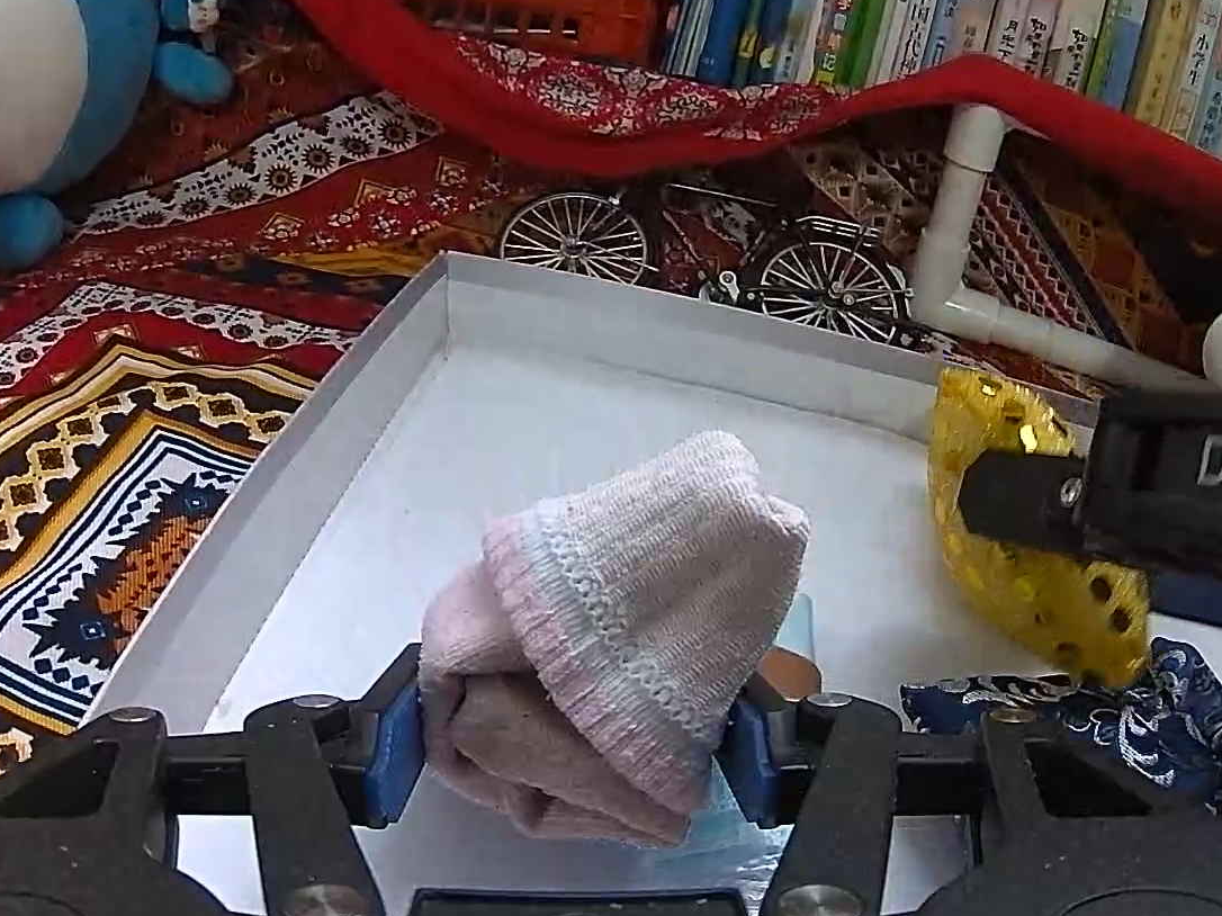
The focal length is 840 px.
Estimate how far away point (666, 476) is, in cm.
12.5
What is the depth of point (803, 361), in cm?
27.5
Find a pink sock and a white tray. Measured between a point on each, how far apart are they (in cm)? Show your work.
Pink sock: pixel (628, 617), depth: about 11.9 cm
White tray: pixel (314, 517), depth: about 21.0 cm
Gap across the image: about 7.5 cm
Depth gap = 21.0 - 11.9 = 9.1 cm
Distance = sqrt(gap across the image^2 + depth gap^2) = sqrt(7.5^2 + 9.1^2) = 11.8 cm
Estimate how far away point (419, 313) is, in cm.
26.2
